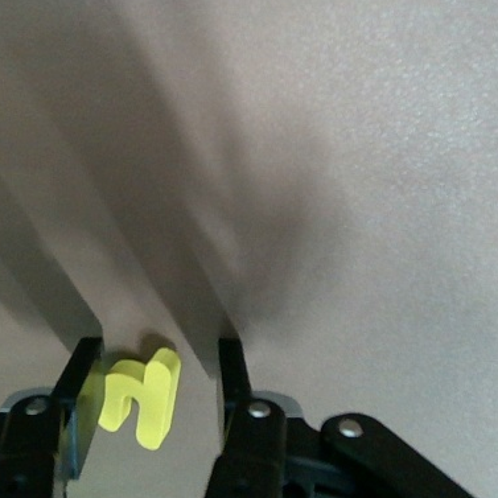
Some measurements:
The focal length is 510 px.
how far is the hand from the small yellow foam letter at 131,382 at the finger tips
1.2 centimeters
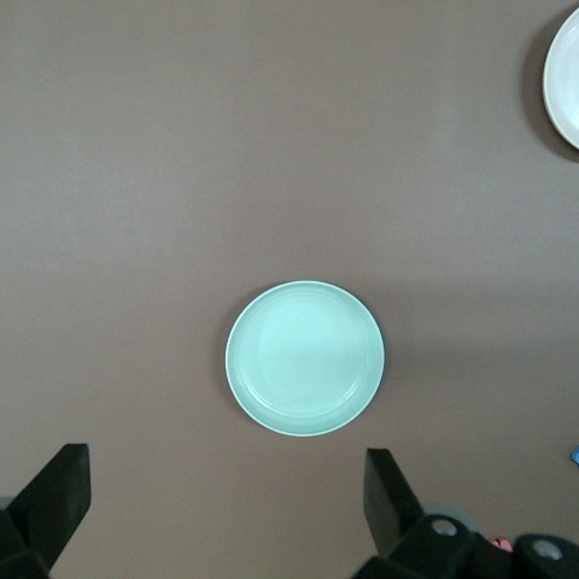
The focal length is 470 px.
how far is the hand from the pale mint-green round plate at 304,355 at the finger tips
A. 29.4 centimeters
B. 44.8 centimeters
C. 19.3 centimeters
B. 44.8 centimeters
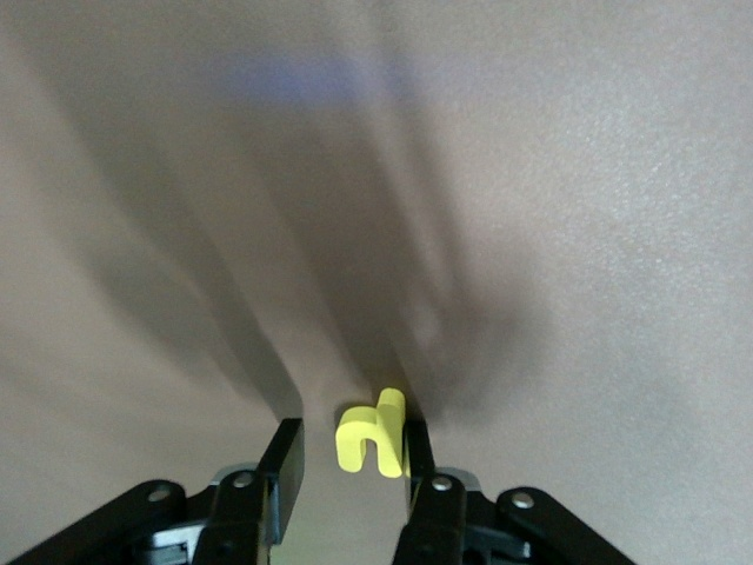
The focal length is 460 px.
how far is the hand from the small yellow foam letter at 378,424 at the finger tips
2.9 centimeters
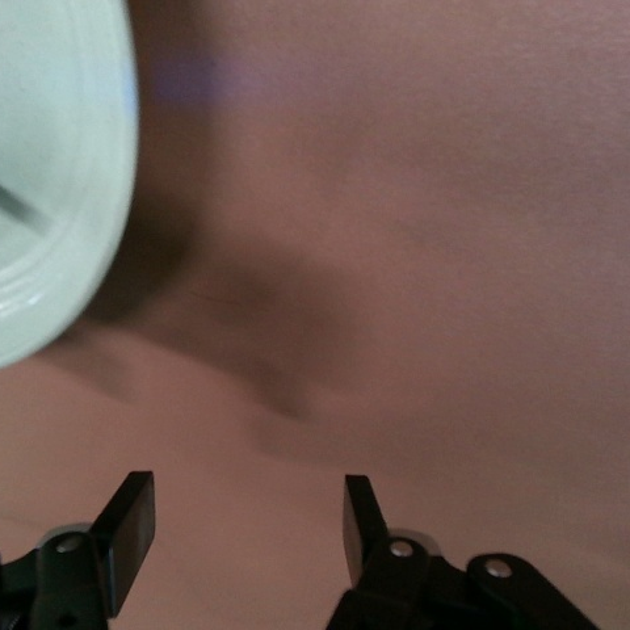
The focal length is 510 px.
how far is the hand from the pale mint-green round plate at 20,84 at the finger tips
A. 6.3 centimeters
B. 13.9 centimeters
B. 13.9 centimeters
